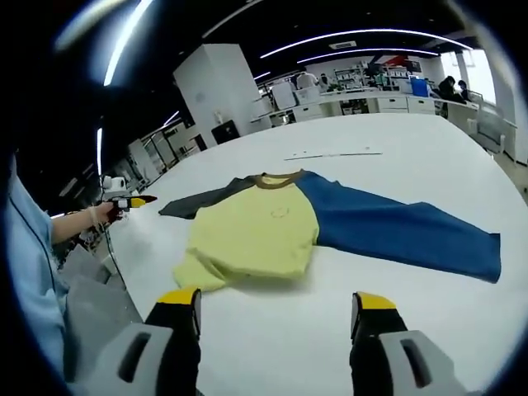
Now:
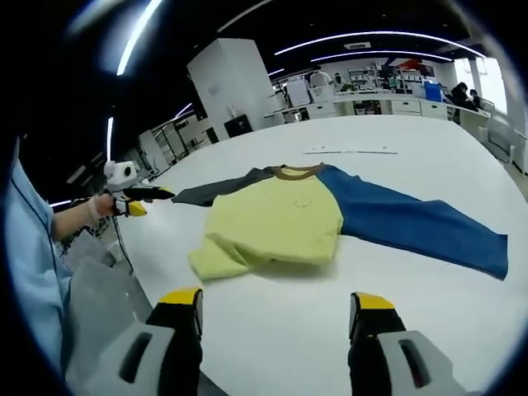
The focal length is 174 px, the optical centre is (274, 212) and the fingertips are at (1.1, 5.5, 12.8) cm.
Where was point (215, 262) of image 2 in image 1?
[197, 276]
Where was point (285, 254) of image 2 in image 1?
[258, 269]
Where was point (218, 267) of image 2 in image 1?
[199, 282]
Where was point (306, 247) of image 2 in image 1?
[280, 260]
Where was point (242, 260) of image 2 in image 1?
[220, 275]
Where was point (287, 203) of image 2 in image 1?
[264, 214]
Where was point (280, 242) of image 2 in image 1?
[255, 257]
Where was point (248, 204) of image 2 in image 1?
[228, 216]
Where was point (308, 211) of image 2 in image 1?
[284, 222]
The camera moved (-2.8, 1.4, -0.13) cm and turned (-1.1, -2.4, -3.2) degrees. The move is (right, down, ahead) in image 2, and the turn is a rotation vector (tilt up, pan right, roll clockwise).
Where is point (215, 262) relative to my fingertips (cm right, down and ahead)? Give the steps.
In image 1: (197, 276)
Lens distortion: too large to triangulate
Depth ≈ 24.7 cm
Right of the camera ≈ -8.9 cm
Down from the camera ≈ 7.6 cm
From the fingertips = (right, down, depth) - fingertips = (-8.9, 7.6, 24.7) - (1.1, 5.5, 12.8) = (-10.0, 2.1, 11.9) cm
If I closed now, would that point be between the fingertips? no
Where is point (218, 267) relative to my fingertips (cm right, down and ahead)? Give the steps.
In image 1: (199, 282)
Lens distortion: too large to triangulate
Depth ≈ 23.9 cm
Right of the camera ≈ -8.3 cm
Down from the camera ≈ 8.2 cm
From the fingertips = (right, down, depth) - fingertips = (-8.3, 8.2, 23.9) - (1.1, 5.5, 12.8) = (-9.4, 2.7, 11.1) cm
If I closed now, would that point be between the fingertips? no
